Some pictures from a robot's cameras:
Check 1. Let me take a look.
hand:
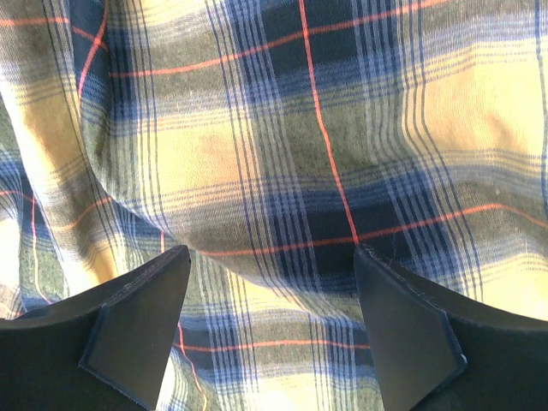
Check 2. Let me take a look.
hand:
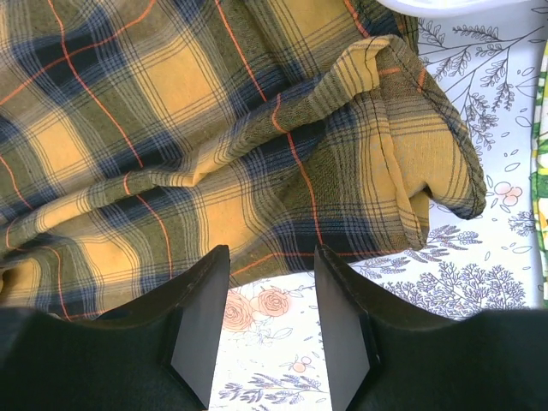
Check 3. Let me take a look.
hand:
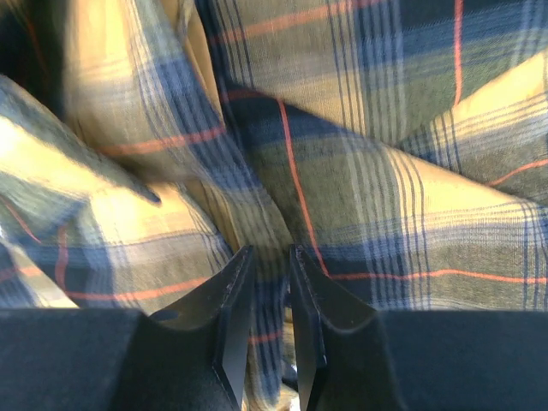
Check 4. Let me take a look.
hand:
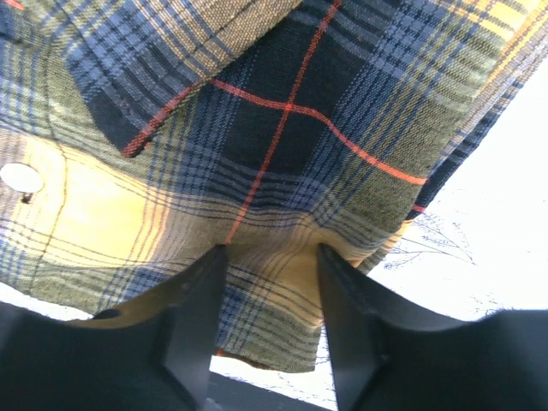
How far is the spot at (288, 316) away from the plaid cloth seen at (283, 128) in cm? 8.5 cm
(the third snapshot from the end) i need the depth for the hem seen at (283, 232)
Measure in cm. 23.4 cm
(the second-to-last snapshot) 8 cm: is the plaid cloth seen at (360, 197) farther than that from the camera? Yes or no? Yes
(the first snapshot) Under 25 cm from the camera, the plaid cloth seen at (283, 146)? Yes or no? Yes
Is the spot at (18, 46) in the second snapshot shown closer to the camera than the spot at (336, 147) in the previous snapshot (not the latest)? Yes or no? No
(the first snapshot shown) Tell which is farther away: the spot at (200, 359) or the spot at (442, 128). The spot at (200, 359)
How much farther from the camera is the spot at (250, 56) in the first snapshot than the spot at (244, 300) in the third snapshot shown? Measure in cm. 3.9 cm
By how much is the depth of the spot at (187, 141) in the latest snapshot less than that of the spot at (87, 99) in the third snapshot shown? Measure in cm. 3.1 cm
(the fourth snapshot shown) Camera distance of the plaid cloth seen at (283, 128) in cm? 11.1 cm
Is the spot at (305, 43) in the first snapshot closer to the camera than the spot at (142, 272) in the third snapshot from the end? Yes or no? Yes
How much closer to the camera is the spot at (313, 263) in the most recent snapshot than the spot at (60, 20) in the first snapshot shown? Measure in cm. 2.2 cm
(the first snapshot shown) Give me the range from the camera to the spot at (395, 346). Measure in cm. 10.0 cm
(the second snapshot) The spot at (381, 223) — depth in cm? 18.1 cm
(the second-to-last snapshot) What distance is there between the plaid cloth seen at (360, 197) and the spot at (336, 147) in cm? 2.6 cm
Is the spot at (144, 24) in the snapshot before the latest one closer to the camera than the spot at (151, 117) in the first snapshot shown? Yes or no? Yes
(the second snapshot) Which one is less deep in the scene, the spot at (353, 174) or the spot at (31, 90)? The spot at (353, 174)
